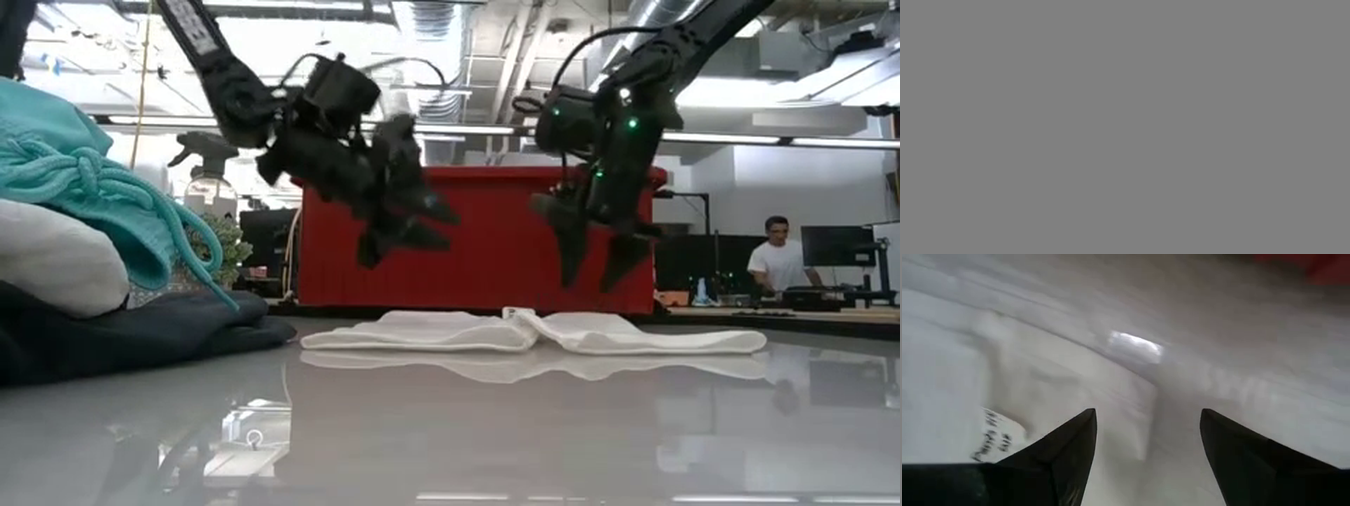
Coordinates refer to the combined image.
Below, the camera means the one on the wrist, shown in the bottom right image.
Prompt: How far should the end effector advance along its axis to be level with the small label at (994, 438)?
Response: The small label at (994, 438) is 1.9 in ahead.

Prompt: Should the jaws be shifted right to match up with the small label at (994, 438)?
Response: no

